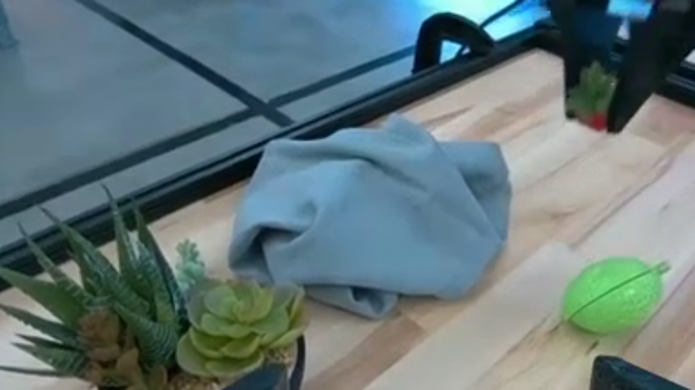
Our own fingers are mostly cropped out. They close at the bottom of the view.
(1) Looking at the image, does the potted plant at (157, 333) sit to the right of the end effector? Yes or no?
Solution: no
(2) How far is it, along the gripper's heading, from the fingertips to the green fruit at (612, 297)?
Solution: 25.7 centimetres
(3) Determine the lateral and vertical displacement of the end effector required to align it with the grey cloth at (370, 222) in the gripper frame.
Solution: left: 2.0 centimetres; down: 4.0 centimetres
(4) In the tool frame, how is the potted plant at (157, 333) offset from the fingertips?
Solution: left: 11.1 centimetres; down: 5.4 centimetres; forward: 14.0 centimetres
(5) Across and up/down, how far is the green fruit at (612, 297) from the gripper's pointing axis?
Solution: right: 13.8 centimetres; down: 8.2 centimetres
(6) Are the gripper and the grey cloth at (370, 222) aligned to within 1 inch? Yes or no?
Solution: no
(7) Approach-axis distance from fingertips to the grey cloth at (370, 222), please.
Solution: 28.7 centimetres
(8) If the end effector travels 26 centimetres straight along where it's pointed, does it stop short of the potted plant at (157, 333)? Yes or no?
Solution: no
